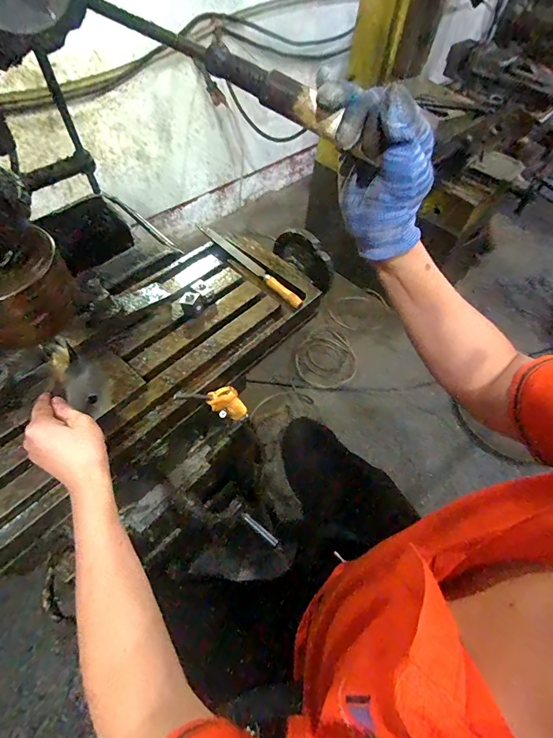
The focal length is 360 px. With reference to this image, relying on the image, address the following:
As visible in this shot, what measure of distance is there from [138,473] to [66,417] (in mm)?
232

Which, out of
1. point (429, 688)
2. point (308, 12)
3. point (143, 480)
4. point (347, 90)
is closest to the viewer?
point (429, 688)

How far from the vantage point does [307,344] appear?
5.336 ft

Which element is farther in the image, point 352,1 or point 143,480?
point 352,1

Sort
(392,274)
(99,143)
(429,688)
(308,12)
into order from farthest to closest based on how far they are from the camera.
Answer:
1. (308,12)
2. (99,143)
3. (392,274)
4. (429,688)

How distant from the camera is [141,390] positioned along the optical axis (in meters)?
0.508

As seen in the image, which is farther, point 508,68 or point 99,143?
point 99,143

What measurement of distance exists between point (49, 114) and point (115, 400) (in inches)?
51.79

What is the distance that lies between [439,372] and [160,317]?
42.2 cm

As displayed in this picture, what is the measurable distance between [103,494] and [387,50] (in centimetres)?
180.7

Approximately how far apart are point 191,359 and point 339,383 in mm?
1136

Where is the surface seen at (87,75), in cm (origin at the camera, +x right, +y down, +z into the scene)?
(-65.5, -101.7, 126.0)

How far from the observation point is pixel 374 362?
1.630 meters

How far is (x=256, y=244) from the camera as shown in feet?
2.289

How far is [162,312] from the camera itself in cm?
59.1

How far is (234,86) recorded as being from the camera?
1.812 metres

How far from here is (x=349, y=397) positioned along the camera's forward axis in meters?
1.582

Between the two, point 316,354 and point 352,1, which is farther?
point 352,1

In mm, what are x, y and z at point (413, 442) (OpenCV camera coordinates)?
(561, 303, 1494)

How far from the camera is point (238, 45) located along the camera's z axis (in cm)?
161.7

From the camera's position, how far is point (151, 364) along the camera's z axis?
536mm

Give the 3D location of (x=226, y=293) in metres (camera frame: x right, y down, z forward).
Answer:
(-0.087, -0.130, 0.631)

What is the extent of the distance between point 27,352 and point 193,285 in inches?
10.12
